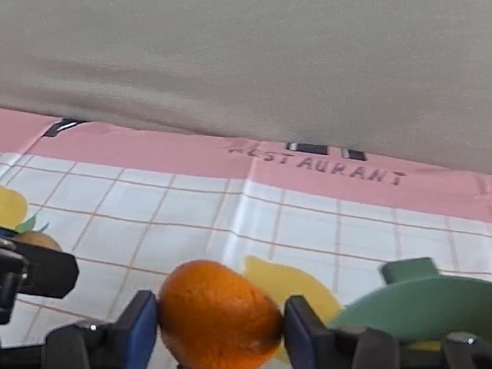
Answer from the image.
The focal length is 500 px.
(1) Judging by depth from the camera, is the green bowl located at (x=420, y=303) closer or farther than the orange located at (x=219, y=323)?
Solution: farther
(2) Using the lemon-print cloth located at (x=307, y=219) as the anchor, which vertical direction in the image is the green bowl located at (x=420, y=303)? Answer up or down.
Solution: down
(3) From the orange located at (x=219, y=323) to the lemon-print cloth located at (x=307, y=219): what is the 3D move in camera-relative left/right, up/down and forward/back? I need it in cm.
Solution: 7.1 cm to the right, 1.1 cm up, 27.2 cm forward
